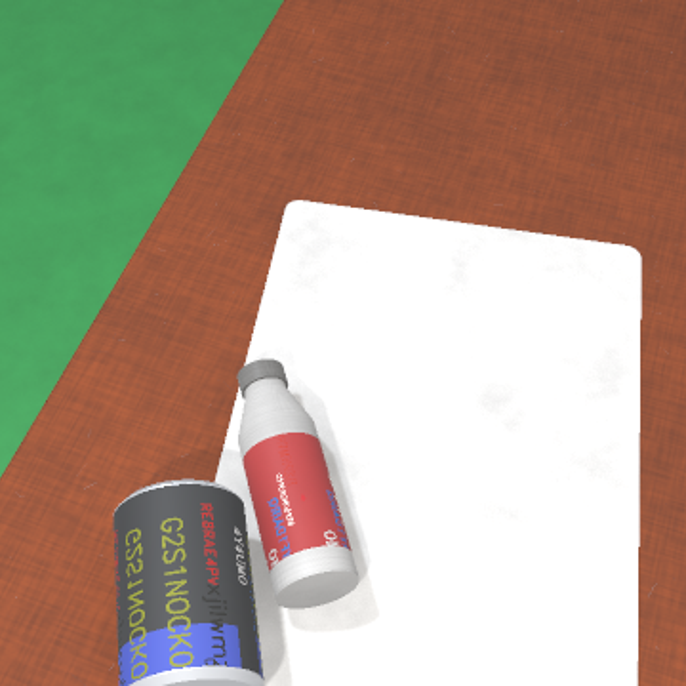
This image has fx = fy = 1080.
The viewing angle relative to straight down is 35 deg.
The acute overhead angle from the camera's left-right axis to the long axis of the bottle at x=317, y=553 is 75 deg.
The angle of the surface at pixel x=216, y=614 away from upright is 63 deg.
